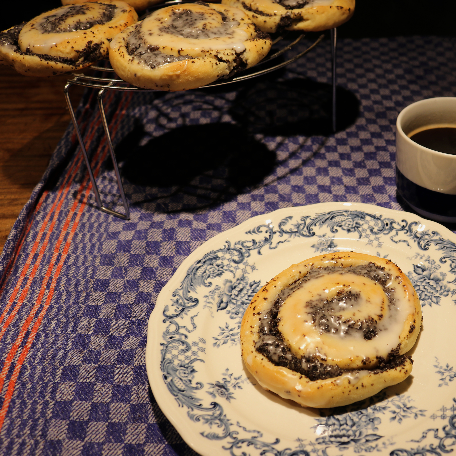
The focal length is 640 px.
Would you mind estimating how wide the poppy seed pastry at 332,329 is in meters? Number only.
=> 0.100
